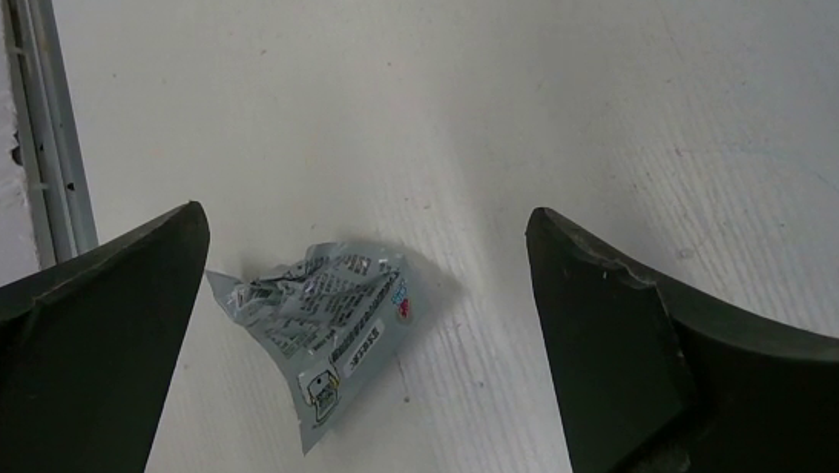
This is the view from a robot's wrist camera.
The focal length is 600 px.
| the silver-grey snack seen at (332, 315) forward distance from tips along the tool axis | 3.2 centimetres. |
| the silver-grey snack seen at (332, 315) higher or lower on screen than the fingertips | Lower. |
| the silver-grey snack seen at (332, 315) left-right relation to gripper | Left. |
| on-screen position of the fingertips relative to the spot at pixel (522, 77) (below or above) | Below. |
